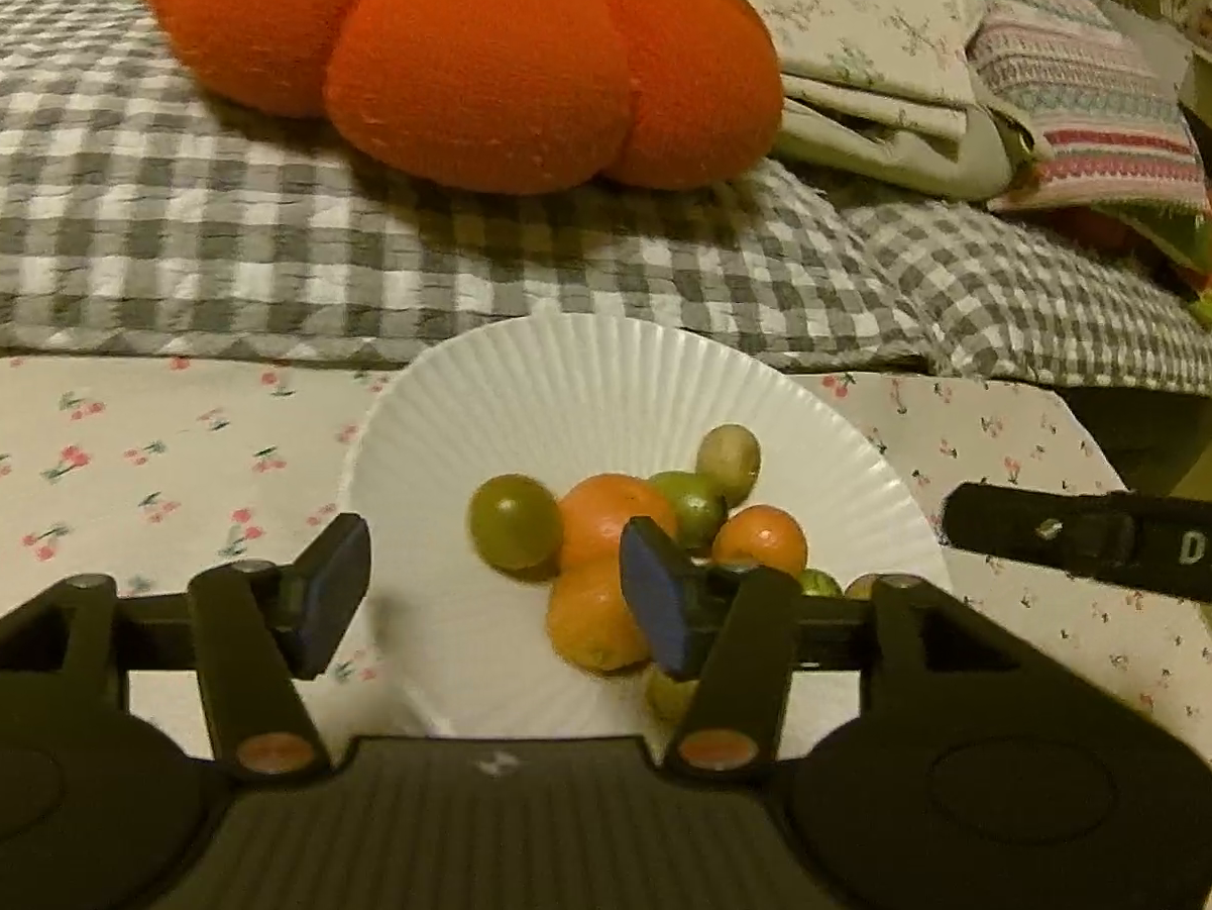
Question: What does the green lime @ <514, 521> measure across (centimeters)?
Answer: 2.9

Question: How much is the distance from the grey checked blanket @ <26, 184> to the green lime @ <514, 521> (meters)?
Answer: 0.245

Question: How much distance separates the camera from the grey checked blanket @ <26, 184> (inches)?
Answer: 10.7

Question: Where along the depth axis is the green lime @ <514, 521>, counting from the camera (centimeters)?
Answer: 22.2

